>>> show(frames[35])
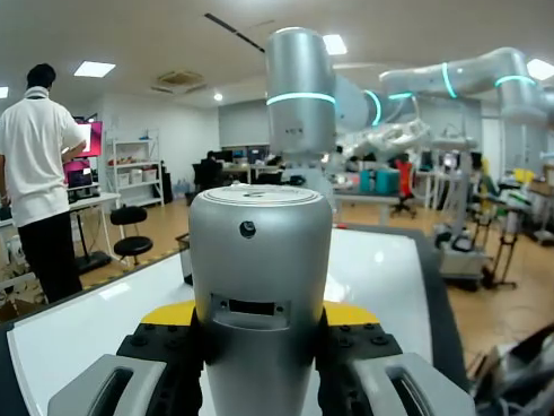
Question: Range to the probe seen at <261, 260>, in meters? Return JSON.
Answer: {"answer_m": 0.07}

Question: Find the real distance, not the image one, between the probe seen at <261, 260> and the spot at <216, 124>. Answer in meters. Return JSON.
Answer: {"answer_m": 6.73}

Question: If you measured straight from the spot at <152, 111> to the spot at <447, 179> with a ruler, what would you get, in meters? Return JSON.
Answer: {"answer_m": 6.42}

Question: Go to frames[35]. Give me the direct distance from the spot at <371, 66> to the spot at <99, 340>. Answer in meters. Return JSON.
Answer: {"answer_m": 4.35}

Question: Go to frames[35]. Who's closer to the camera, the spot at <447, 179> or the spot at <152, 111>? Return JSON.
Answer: {"answer": "spot at <447, 179>"}

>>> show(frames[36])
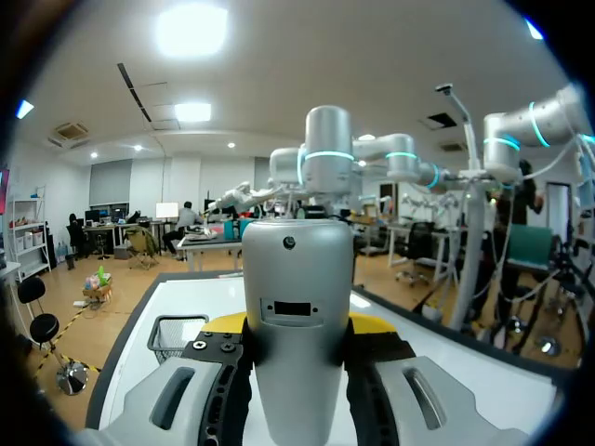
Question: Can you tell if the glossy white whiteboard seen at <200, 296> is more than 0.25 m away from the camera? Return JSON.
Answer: {"answer": true}

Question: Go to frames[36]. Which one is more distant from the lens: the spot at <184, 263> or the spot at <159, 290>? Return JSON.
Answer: {"answer": "spot at <184, 263>"}

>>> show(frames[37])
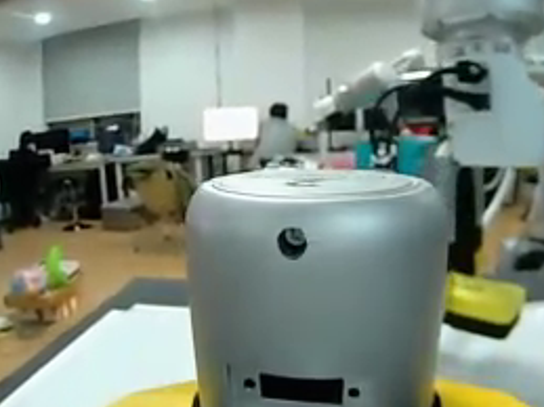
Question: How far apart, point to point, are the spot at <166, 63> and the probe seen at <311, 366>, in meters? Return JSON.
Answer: {"answer_m": 5.34}

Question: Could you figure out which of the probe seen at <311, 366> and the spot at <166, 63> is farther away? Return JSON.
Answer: {"answer": "spot at <166, 63>"}

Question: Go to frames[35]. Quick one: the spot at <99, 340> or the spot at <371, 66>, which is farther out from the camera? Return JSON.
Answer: {"answer": "spot at <371, 66>"}

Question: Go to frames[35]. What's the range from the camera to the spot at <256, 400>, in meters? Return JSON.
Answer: {"answer_m": 0.08}

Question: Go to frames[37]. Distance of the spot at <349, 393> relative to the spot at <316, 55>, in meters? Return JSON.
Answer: {"answer_m": 4.91}

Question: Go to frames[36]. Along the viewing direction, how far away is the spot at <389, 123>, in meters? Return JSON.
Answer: {"answer_m": 2.87}

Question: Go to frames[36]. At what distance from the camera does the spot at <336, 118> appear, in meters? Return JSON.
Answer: {"answer_m": 0.34}

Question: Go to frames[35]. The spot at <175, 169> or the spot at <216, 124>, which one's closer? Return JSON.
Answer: {"answer": "spot at <175, 169>"}

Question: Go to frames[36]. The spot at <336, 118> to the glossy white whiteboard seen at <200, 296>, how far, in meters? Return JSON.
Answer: {"answer_m": 0.56}

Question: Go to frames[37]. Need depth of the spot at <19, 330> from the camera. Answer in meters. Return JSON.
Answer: {"answer_m": 2.17}

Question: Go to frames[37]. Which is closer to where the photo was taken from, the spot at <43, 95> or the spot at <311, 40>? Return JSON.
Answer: {"answer": "spot at <311, 40>"}

